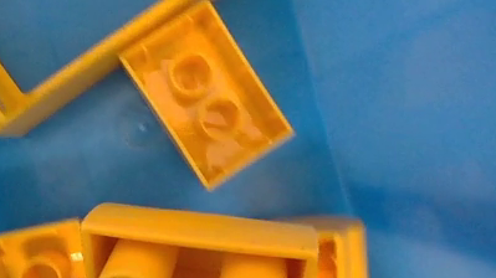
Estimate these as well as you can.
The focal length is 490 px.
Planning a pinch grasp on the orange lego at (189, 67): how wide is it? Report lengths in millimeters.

31mm.

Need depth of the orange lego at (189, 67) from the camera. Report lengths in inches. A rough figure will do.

6in.

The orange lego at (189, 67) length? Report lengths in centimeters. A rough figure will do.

5cm.

